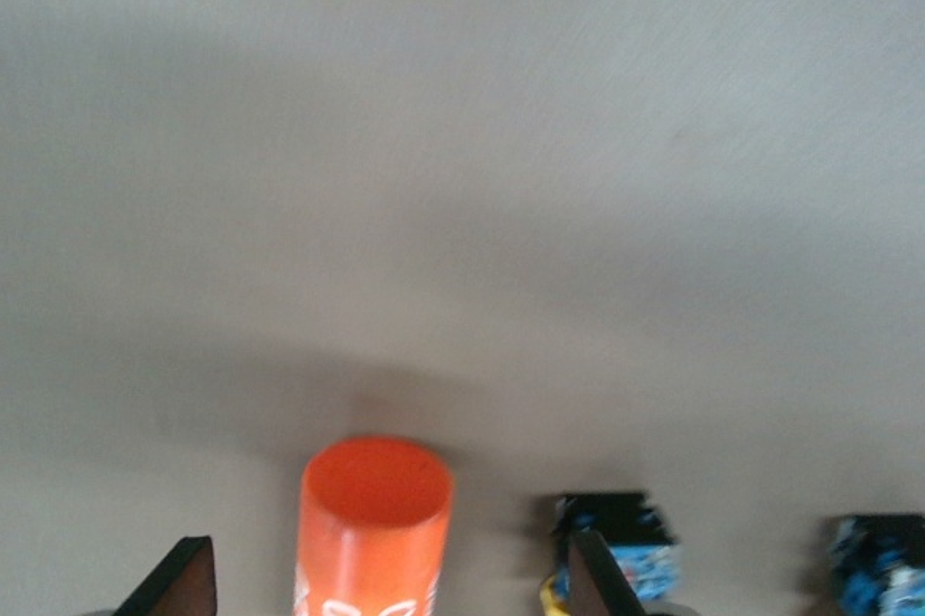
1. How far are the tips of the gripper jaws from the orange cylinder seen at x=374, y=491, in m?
0.02 metres
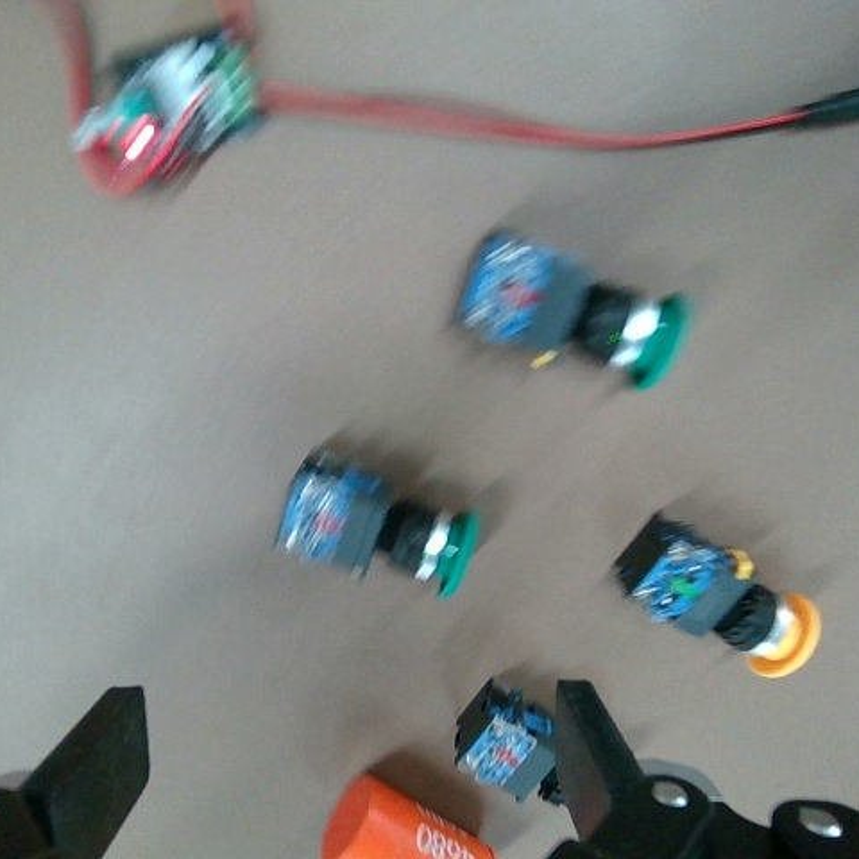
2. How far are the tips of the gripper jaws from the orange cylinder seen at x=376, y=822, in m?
0.20 metres
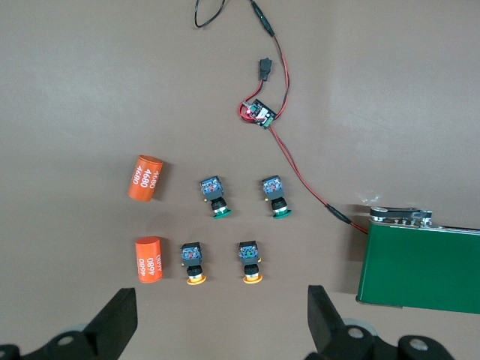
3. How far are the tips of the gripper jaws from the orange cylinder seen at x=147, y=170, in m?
0.41 metres
